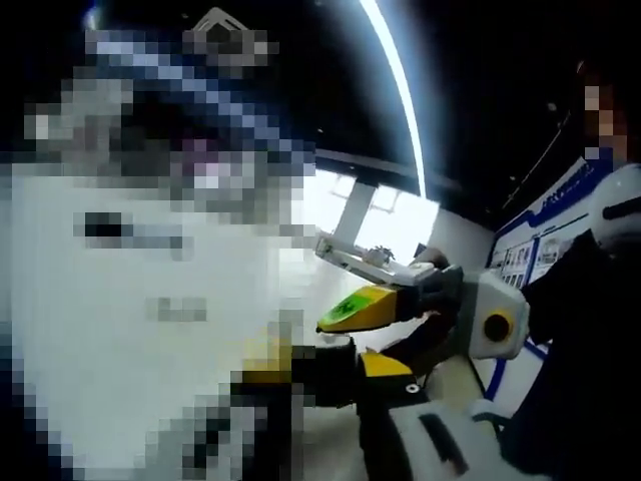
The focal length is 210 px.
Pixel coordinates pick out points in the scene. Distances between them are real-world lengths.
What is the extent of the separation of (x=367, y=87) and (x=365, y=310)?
10.200 ft

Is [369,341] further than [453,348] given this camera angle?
Yes

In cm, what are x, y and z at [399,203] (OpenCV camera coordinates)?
(164.3, -105.7, 449.7)

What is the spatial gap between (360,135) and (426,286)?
3.936 metres

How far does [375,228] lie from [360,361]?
470.7 centimetres

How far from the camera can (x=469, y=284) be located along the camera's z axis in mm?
146

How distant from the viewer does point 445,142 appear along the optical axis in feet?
8.323

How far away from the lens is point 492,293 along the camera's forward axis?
125 mm

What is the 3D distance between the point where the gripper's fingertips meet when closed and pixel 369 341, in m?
0.204

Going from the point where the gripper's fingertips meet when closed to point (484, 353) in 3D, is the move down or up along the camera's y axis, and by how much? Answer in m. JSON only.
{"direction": "down", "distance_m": 0.037}

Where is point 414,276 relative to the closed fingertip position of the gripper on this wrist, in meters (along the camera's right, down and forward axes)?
(0.066, -0.032, 0.018)

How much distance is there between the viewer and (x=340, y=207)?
494.1 centimetres

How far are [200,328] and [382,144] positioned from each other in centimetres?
404.7

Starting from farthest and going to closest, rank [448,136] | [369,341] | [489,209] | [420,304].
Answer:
[489,209], [448,136], [369,341], [420,304]

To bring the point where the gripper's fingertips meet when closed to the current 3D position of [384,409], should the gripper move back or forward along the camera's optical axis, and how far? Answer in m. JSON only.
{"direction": "back", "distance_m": 0.070}

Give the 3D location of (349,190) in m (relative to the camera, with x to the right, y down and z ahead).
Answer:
(0.547, -1.437, 4.922)

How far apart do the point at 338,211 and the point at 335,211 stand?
75 mm

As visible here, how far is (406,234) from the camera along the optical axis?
4384 millimetres

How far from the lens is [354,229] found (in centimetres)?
481.2

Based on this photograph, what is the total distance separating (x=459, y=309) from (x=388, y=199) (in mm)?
4782

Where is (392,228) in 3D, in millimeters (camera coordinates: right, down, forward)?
(1457, -484, 4515)

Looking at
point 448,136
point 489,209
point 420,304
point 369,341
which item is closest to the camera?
point 420,304

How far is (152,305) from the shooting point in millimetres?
148

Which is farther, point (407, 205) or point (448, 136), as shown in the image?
point (407, 205)

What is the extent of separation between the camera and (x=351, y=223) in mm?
4857

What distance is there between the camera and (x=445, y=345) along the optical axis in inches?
6.05

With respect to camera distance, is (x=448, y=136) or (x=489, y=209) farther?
(x=489, y=209)
